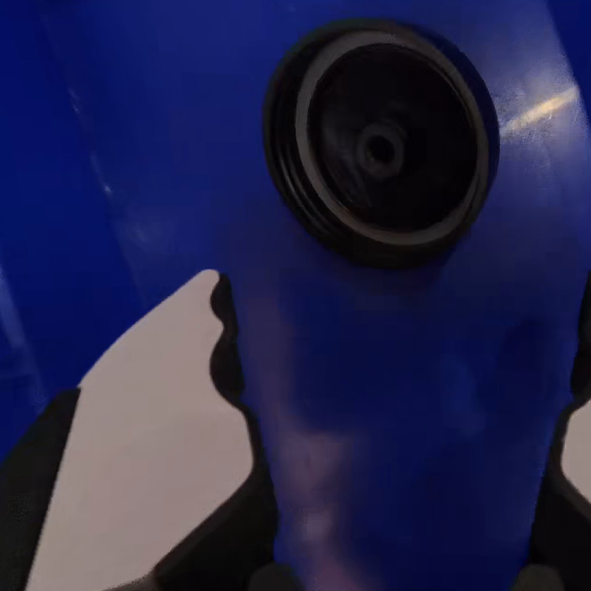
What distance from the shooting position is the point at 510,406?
0.511 ft

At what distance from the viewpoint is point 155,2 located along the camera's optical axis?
0.607 ft

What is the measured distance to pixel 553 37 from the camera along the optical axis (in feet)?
0.496

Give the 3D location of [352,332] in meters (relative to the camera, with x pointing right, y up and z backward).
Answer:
(0.021, -0.013, -0.169)

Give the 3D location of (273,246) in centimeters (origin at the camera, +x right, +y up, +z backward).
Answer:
(-0.5, 1.6, -17.6)

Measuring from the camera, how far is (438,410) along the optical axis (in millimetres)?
162

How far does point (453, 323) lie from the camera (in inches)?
6.31

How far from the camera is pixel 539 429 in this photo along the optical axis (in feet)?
0.504

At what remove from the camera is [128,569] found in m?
0.066

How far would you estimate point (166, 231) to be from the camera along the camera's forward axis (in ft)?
0.607

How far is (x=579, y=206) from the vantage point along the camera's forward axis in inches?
5.88
